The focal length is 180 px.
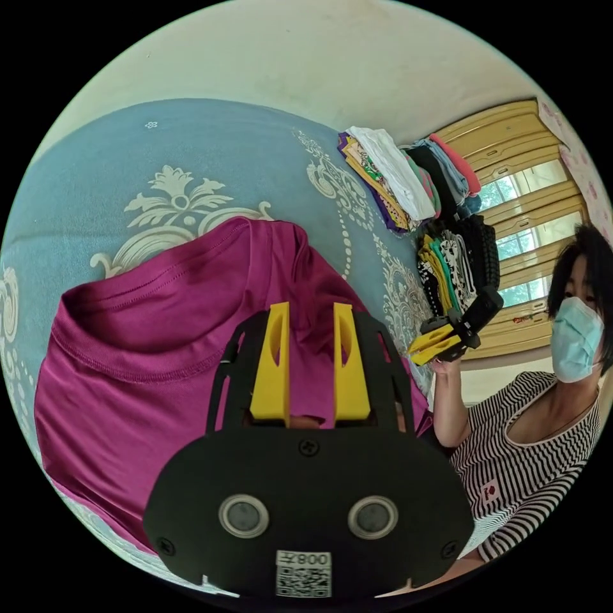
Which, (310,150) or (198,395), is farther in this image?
(310,150)

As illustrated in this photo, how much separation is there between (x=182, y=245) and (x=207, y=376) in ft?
0.642

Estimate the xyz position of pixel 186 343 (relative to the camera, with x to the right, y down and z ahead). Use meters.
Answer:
(-0.174, 0.044, 0.218)

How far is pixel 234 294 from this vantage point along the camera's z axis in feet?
0.887

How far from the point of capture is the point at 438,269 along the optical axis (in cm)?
79.7

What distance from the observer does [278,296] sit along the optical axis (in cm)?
31.8

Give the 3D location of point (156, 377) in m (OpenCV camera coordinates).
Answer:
(-0.211, 0.090, 0.184)

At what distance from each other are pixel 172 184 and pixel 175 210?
7.1cm

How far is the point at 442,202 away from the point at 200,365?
1645mm

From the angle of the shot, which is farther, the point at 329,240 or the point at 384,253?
the point at 384,253

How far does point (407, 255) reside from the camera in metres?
0.817

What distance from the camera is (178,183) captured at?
0.765ft

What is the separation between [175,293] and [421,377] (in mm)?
831

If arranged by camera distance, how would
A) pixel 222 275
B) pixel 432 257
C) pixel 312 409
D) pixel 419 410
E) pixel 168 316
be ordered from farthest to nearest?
pixel 432 257 → pixel 419 410 → pixel 312 409 → pixel 222 275 → pixel 168 316

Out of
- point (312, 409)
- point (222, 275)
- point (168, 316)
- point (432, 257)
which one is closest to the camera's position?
point (168, 316)

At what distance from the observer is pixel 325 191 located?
0.494 meters

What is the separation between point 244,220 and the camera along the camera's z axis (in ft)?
0.890

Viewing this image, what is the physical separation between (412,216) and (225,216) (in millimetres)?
754

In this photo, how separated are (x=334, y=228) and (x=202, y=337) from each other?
1.413 ft

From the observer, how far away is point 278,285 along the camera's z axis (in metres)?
0.321

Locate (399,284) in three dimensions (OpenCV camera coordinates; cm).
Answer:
(36.7, -11.1, 66.5)

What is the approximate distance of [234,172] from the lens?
305 mm

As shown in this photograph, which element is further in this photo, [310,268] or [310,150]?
[310,150]
